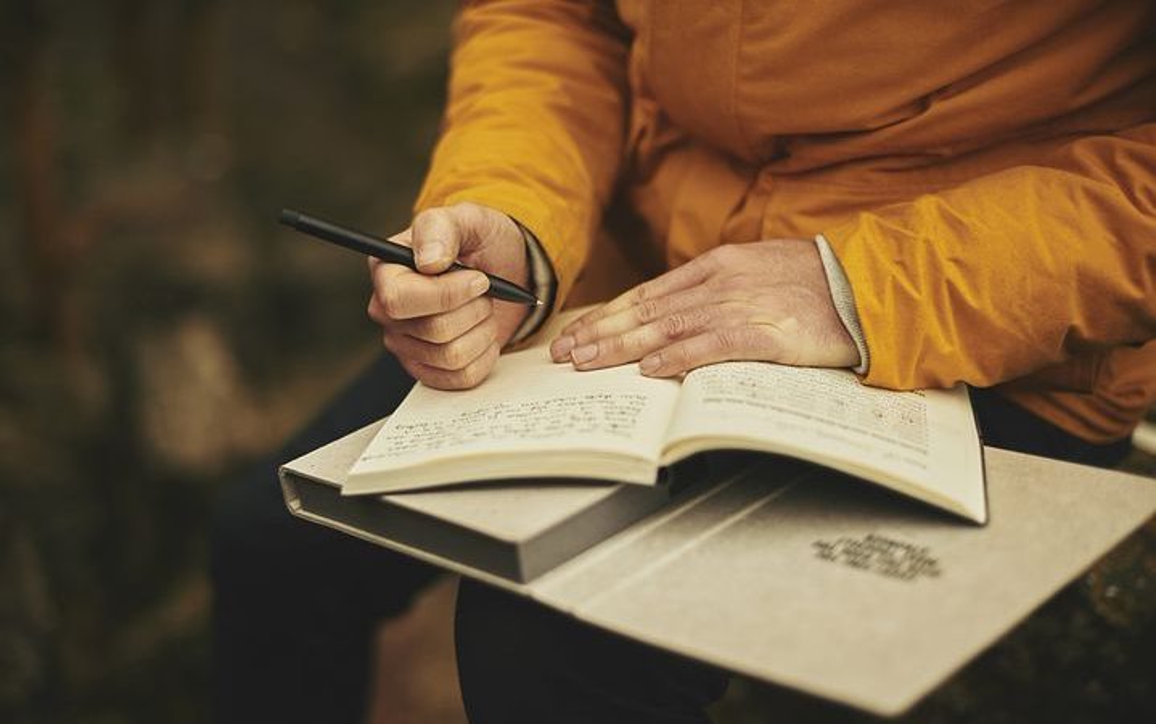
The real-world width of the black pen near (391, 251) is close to 0.008 m.
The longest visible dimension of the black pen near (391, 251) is 0.133 m.
